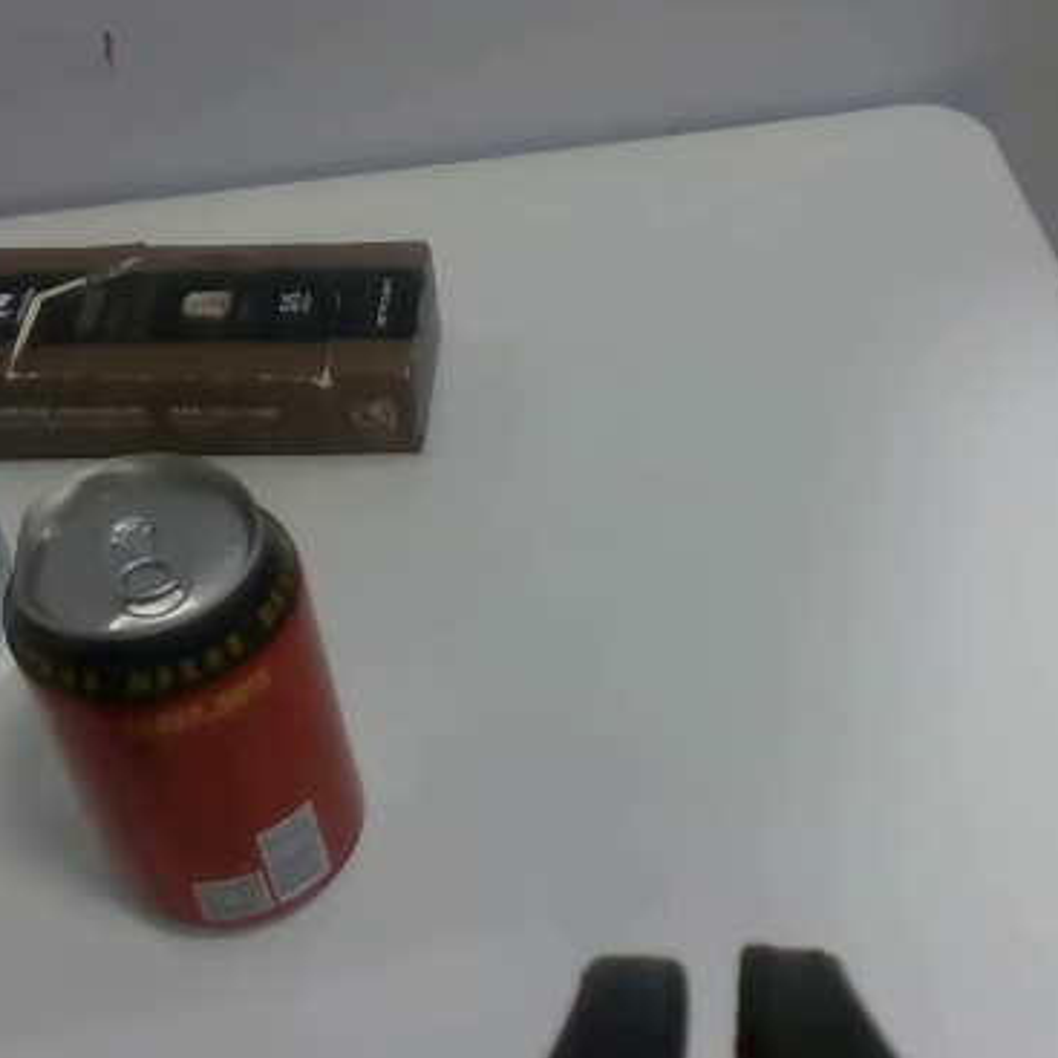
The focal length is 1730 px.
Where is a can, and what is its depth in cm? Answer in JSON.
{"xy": [188, 690], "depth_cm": 37.5}
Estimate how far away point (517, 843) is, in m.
0.463
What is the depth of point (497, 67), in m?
0.663
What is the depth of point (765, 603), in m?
0.520
